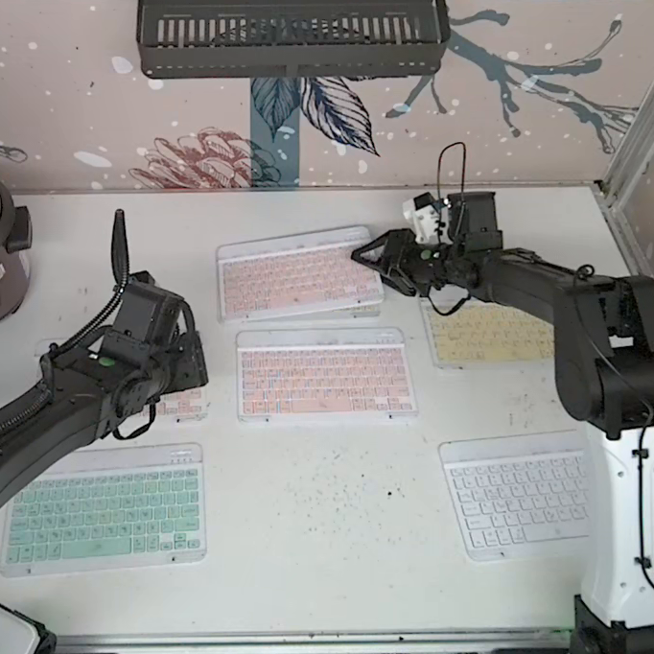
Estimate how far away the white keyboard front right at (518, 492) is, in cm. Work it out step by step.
Edge pixels: (508, 432), (529, 551)
Physical span ~ 15.1 cm
Span in the image = sqrt((529 - 508)**2 + (551 - 432)**2) = 121 px
Focal length ~ 700 px
Distance = focal length * physical span / span in the image = 700 * 15.1 / 121 = 87.4 cm
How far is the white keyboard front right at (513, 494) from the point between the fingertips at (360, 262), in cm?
38.4
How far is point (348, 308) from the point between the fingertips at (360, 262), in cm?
7.4
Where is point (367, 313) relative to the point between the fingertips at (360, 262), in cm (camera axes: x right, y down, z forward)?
1.0, 7.7, -1.1
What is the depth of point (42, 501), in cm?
88.1
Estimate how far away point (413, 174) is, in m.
1.253
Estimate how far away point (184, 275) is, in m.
1.108
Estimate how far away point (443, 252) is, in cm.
95.7
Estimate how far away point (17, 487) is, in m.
0.531
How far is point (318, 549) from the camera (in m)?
0.849
